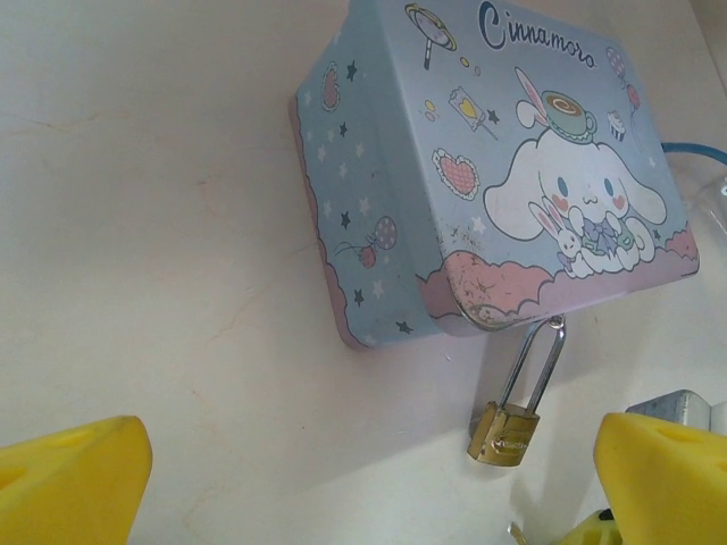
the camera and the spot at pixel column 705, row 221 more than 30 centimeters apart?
yep

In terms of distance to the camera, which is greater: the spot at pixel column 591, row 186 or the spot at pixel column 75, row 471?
the spot at pixel column 591, row 186

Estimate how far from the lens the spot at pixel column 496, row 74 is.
approx. 16.7 centimeters

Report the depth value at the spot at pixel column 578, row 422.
approx. 25.3 centimeters

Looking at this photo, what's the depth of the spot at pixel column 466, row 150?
approx. 14.6 centimeters

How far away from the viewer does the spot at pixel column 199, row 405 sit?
approx. 15.2 centimeters

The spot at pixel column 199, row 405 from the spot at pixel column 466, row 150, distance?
approx. 12.4 centimeters

